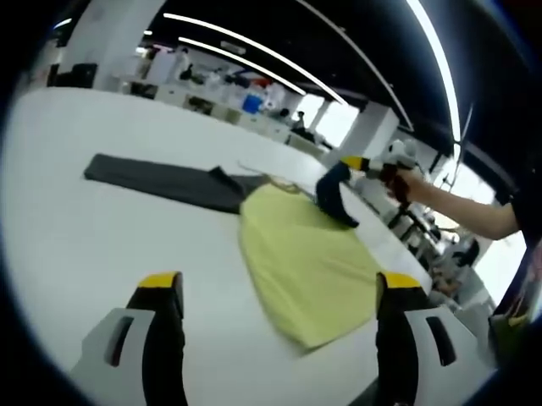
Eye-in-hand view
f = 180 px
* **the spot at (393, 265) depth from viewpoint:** 451 millimetres
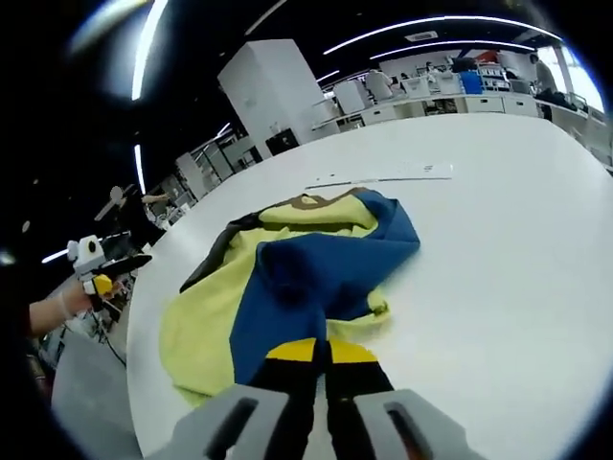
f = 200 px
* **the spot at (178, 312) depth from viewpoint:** 216 millimetres
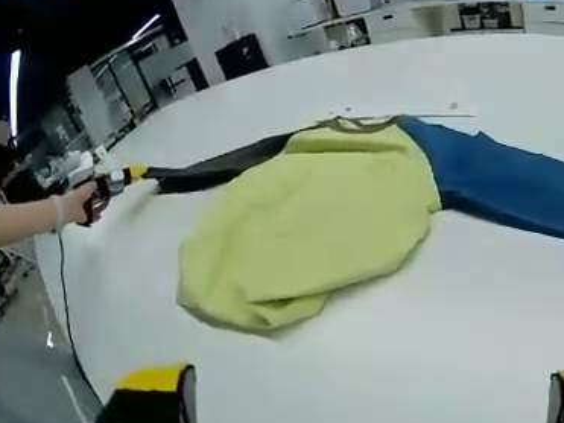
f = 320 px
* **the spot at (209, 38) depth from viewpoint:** 2969 millimetres
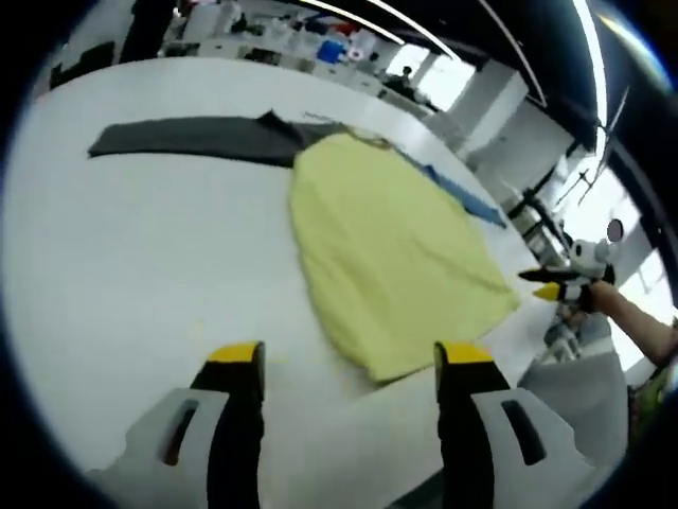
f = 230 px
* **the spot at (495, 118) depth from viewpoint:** 3050 millimetres
